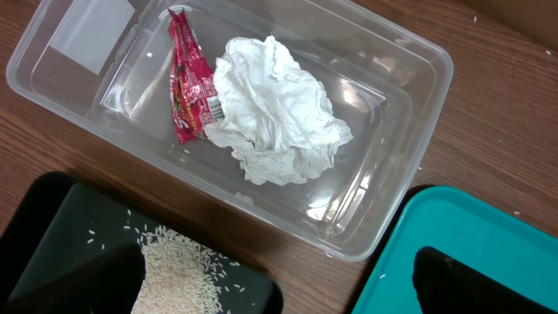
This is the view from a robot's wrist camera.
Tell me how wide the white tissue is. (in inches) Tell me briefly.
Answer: Probably around 4.5 inches.
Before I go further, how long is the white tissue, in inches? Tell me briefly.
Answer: Somewhere around 6.4 inches.
